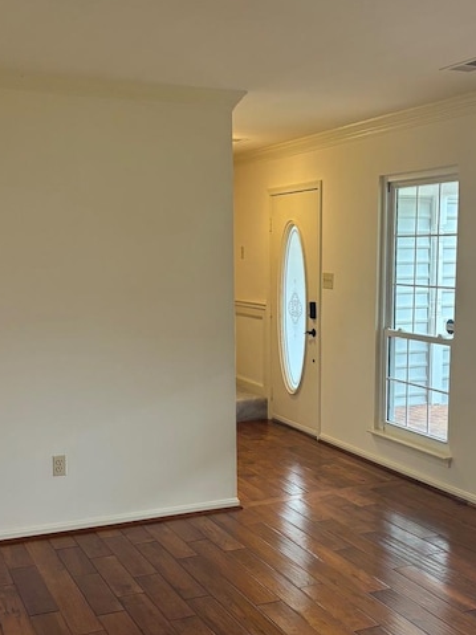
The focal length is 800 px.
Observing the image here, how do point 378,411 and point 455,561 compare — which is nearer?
point 455,561

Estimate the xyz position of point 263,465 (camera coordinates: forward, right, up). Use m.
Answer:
(5.70, 0.18, -1.07)

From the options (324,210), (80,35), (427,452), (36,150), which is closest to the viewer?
(80,35)

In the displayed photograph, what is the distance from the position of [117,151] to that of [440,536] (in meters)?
2.70

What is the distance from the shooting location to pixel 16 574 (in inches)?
150

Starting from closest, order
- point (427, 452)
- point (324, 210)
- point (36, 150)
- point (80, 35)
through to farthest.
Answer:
point (80, 35), point (36, 150), point (427, 452), point (324, 210)

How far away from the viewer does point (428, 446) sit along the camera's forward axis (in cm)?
514

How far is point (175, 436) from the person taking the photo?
4.60 metres

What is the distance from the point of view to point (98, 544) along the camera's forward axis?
4194mm

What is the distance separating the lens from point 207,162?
456 cm

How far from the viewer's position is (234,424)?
4.74 meters

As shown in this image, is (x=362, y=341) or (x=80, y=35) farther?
(x=362, y=341)

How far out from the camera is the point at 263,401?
730 cm

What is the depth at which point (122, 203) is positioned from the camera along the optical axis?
440cm

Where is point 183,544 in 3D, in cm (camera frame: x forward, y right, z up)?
(417, -28, -119)

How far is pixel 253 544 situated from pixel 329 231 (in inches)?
112

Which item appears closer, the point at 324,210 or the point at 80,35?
the point at 80,35

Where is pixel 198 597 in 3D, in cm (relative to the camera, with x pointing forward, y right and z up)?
(351, -18, -124)

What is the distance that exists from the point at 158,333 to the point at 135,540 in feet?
3.71

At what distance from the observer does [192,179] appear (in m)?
4.54

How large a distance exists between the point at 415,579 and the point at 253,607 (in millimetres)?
803

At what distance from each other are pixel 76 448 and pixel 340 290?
8.36ft

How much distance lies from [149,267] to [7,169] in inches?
34.2
